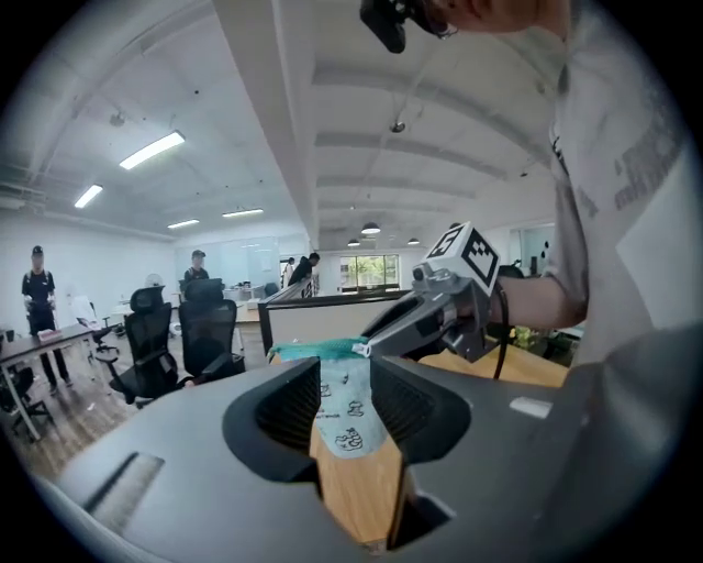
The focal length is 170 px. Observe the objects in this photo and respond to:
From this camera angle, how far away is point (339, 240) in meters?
6.662

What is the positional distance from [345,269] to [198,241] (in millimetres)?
5679

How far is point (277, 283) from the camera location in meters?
5.154

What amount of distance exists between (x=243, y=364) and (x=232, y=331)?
773 mm

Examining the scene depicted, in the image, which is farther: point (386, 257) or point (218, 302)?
point (386, 257)

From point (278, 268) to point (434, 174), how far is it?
222.12 inches

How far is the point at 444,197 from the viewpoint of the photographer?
516.0 centimetres

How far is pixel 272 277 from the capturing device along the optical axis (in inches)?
201.75

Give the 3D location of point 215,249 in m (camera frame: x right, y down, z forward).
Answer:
(-4.478, -1.042, 4.724)

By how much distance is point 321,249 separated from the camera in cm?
656.0

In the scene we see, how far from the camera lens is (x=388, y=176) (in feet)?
14.176

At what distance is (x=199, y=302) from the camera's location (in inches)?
39.24

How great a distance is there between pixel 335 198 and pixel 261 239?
282.3 cm

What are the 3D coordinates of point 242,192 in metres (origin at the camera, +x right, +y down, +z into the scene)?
(-3.217, -2.653, 4.226)

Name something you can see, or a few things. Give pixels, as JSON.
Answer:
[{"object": "pouch", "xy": [343, 399]}]

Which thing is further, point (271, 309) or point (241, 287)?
point (241, 287)

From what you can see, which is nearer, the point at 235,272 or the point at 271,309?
the point at 271,309

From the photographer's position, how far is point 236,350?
7.658ft
